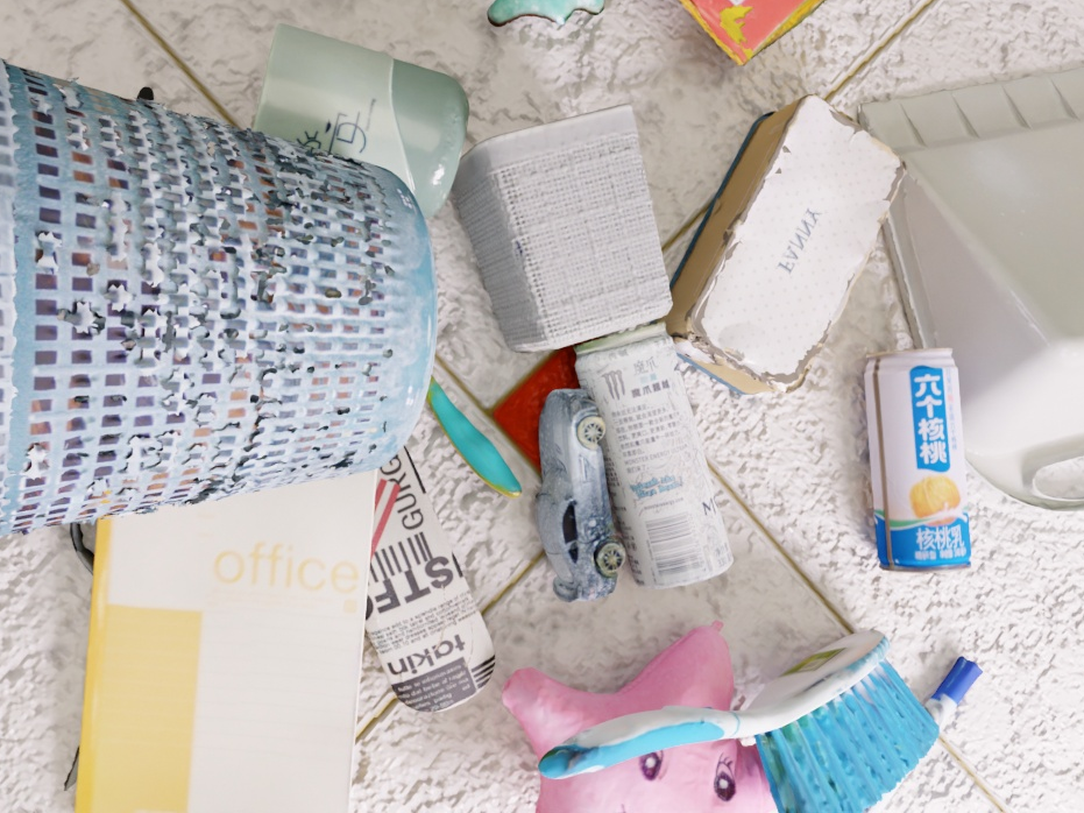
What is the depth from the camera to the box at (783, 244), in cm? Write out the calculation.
Edges: (848, 118), (714, 378)
True size across the line of sight ≈ 17.5 cm
Apparent size = √((848 - 714)² + (378 - 118)²) = 292 px
Focal length ≈ 1070 px
Depth = focal length · true size / apparent size = 1070 · 17.5 / 292 = 64.1 cm
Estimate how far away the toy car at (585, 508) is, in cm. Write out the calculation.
Edges: (557, 390), (591, 600)
True size across the line of sight ≈ 12.1 cm
Apparent size = √((591 - 557)² + (600 - 390)²) = 213 px
Depth = focal length · true size / apparent size = 1070 · 12.1 / 213 = 60.8 cm
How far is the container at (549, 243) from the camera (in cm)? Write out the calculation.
Edges: (532, 127), (585, 341)
True size across the line of sight ≈ 12.3 cm
Apparent size = √((585 - 532)² + (341 - 127)²) = 220 px
Depth = focal length · true size / apparent size = 1070 · 12.3 / 220 = 59.8 cm
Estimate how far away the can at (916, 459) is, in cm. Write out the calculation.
Edges: (908, 351), (924, 569)
True size across the line of sight ≈ 13.4 cm
Apparent size = √((924 - 908)² + (569 - 351)²) = 219 px
Depth = focal length · true size / apparent size = 1070 · 13.4 / 219 = 65.5 cm
